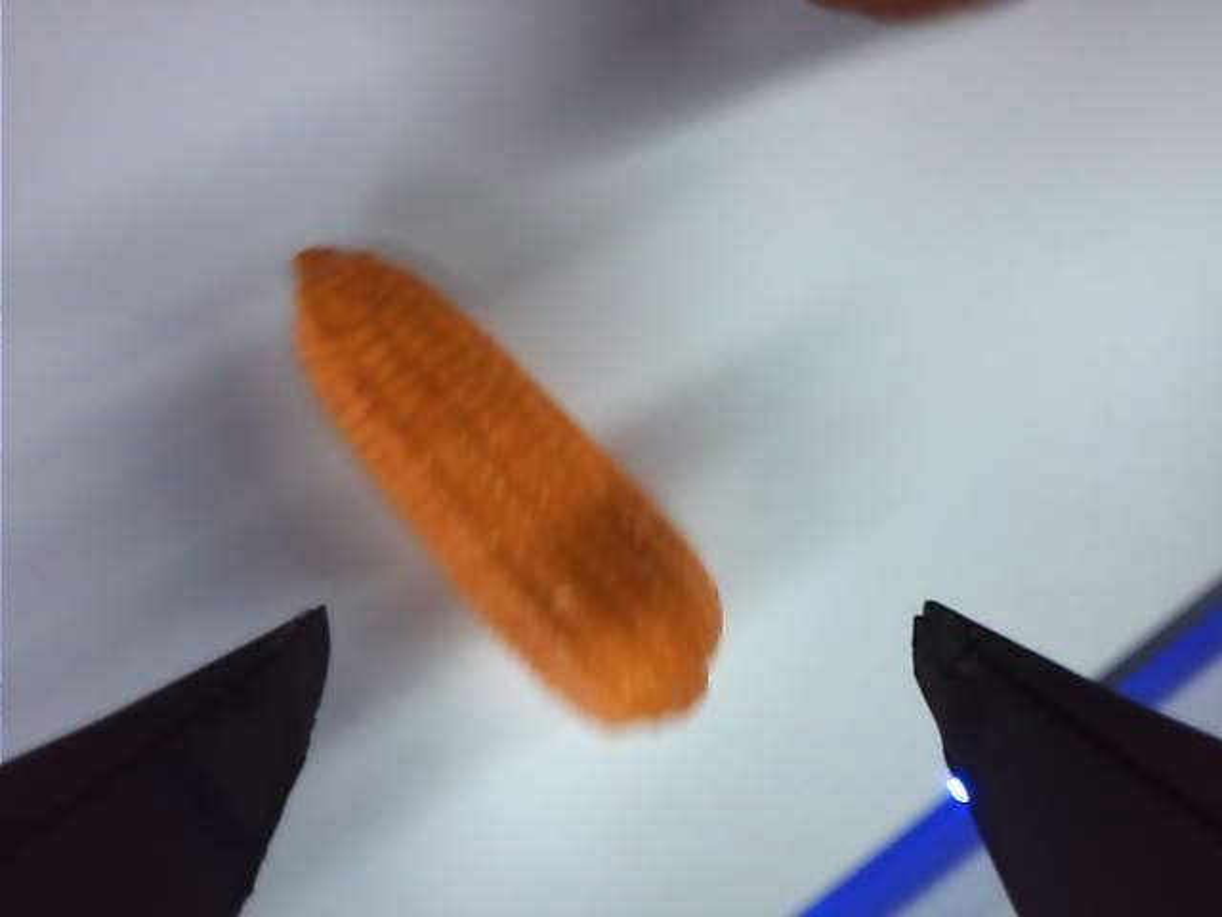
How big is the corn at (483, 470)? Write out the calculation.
Real size ≈ 13.3 cm
Opposite edges: (294, 270), (699, 699)
Apparent size = √((699 - 294)² + (699 - 270)²) = 590 px
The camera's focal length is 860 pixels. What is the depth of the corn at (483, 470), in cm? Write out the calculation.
Depth = focal length · real size / apparent size = 860 · 13.3 / 590 = 19.4 cm
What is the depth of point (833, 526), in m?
0.26
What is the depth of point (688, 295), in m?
0.25
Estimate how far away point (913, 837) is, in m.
0.26
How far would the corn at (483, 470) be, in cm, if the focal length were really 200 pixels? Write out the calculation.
Depth = focal length · real size / apparent size = 200 · 13.3 / 590 = 4.5 cm
